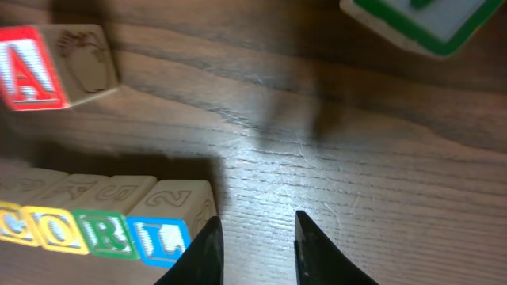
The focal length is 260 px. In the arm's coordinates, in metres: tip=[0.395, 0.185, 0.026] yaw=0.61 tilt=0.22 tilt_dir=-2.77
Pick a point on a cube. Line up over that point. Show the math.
Cube: pixel (108, 201)
Where the gripper would land: (266, 186)
Gap right in the picture ~ -0.073 m
Gap up in the picture ~ -0.005 m
Picture right, in the arm's axes = (cos(yaw), sin(yaw)) = (cos(0.61), sin(0.61)) = (0.820, 0.573)
Picture up, in the arm's axes = (-sin(yaw), cos(yaw)) = (-0.573, 0.820)
Move = gap right * picture right + gap up * picture up = -0.073 * (0.820, 0.573) + (-0.005) * (-0.573, 0.820) = (-0.057, -0.046) m
Target = tip + move = (0.395, 0.185) + (-0.057, -0.046) = (0.338, 0.139) m
Distance to move = sqrt((-0.057)**2 + (-0.046)**2) = 0.073 m
Lined up to begin with (within 0.02 m)? 0.073 >= 0.02, so no
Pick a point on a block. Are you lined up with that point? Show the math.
Block: pixel (57, 67)
Where the gripper would land: (266, 186)
Gap right in the picture ~ -0.072 m
Gap up in the picture ~ 0.058 m
Picture right, in the arm's axes = (cos(yaw), sin(yaw)) = (cos(0.61), sin(0.61)) = (0.820, 0.573)
Picture up, in the arm's axes = (-sin(yaw), cos(yaw)) = (-0.573, 0.820)
Move = gap right * picture right + gap up * picture up = -0.072 * (0.820, 0.573) + 0.058 * (-0.573, 0.820) = (-0.092, 0.006) m
Target = tip + move = (0.395, 0.185) + (-0.092, 0.006) = (0.303, 0.191) m
Distance to move = sqrt((-0.092)**2 + 0.006**2) = 0.092 m
Lined up (within 0.02 m)? 0.092 >= 0.02, so no
